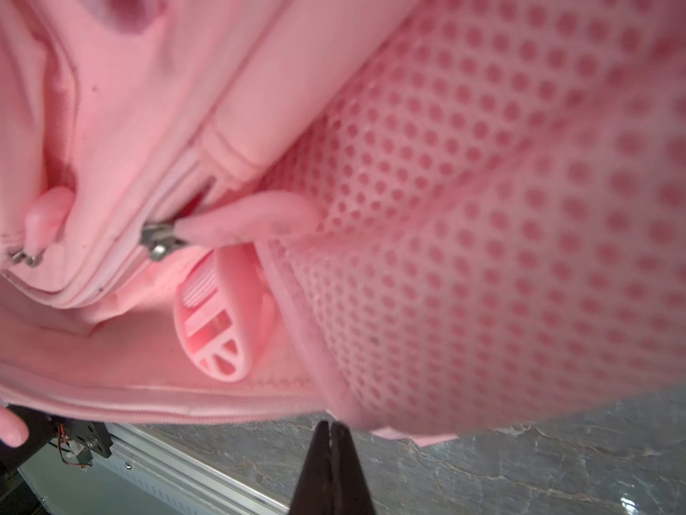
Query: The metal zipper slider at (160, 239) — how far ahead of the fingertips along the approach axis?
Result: approximately 5 mm
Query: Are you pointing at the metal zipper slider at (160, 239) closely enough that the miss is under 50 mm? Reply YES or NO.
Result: NO
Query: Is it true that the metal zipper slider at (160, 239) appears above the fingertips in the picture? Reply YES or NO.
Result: YES
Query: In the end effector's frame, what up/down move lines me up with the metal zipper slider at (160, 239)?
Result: up 61 mm
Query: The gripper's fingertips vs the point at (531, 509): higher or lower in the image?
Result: higher
